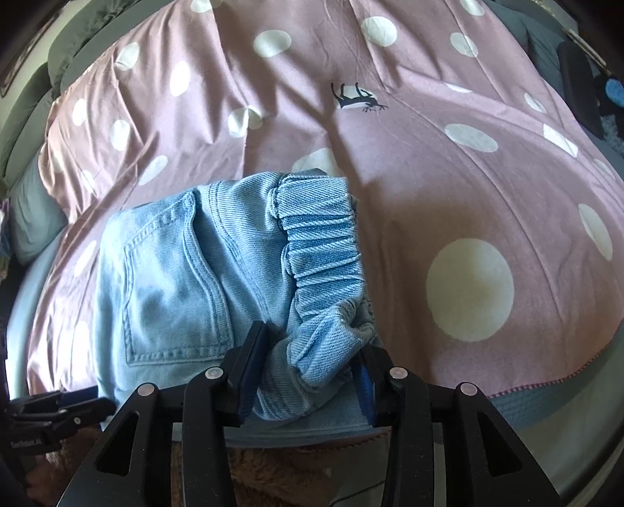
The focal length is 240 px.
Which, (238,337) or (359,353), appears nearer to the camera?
(359,353)

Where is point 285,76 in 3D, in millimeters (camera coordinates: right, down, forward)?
(-42, -306, 292)

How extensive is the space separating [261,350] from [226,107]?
14.91 inches

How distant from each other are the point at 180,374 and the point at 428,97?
45.1cm

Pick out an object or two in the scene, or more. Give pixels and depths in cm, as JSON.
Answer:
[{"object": "elastic waistband", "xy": [324, 253], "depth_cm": 10.2}]

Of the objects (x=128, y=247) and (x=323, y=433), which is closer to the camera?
(x=323, y=433)

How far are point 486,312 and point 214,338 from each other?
16.8 cm

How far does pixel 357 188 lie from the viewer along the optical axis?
0.210 meters

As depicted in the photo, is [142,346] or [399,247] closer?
[142,346]

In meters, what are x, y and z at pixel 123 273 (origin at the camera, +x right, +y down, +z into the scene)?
(-0.155, 0.005, 0.153)

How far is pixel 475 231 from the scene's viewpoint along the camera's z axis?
14.8cm

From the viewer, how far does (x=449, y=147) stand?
0.197 metres

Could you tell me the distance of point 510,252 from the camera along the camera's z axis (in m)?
0.131

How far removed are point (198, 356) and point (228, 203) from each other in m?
0.083

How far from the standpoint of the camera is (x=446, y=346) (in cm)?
13.2

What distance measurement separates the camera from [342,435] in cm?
10.1

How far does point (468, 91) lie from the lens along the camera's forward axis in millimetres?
239

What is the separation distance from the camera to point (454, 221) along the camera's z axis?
158 mm
